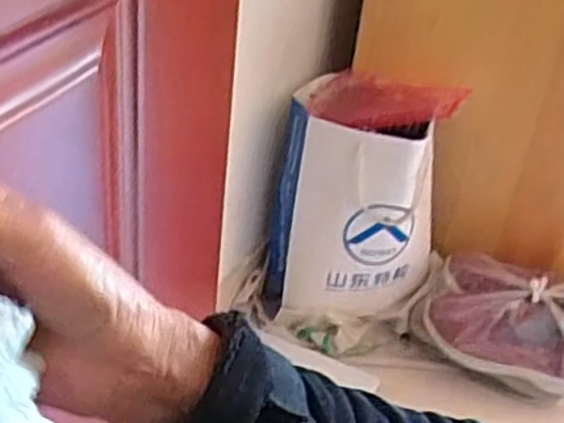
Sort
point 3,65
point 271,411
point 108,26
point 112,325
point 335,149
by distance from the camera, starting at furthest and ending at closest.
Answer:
point 335,149, point 108,26, point 3,65, point 271,411, point 112,325

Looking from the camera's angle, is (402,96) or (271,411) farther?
(402,96)

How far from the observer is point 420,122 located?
45.49 inches

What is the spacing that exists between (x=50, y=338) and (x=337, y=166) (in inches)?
35.14

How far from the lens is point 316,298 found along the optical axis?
1.25 m

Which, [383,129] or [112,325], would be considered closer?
[112,325]

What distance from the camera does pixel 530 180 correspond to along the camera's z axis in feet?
4.27

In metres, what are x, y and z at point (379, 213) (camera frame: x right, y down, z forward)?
(0.132, 0.006, 1.148)

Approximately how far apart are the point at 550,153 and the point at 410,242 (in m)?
0.26

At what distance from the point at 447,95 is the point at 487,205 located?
0.732ft

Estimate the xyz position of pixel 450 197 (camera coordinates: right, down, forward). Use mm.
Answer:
(252, -17, 1270)

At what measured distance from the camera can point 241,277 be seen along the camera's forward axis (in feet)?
4.22

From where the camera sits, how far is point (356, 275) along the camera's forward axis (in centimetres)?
121.0

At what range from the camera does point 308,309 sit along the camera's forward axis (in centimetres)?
125.4

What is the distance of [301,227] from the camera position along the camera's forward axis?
3.936ft

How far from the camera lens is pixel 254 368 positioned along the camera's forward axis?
299 millimetres

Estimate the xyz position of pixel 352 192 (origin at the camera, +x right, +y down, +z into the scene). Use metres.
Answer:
(0.097, -0.024, 1.160)

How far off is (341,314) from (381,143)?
0.29 m

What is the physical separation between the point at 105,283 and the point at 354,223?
896mm

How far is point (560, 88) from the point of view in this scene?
3.966 feet

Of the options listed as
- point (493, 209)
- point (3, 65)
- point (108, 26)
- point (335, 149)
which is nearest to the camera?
point (3, 65)

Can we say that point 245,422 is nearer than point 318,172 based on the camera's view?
Yes

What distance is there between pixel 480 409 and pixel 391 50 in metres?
0.55
